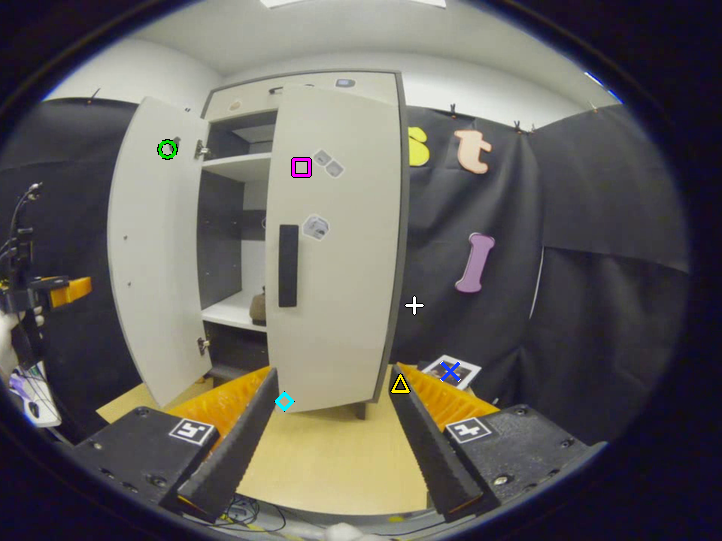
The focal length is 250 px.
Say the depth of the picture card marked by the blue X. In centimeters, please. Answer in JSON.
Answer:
{"answer_cm": 78}
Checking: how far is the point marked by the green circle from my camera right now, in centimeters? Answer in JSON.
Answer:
{"answer_cm": 32}
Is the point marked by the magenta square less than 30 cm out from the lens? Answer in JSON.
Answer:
{"answer": false}
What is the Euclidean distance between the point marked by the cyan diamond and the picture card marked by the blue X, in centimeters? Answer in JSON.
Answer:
{"answer_cm": 61}
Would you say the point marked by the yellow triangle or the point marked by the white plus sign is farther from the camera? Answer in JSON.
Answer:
{"answer": "point marked by the white plus sign"}
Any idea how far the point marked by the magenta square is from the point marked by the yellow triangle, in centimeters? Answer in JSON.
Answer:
{"answer_cm": 39}
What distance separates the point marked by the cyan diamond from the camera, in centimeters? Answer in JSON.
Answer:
{"answer_cm": 44}
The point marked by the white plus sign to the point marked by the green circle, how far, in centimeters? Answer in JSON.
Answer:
{"answer_cm": 110}
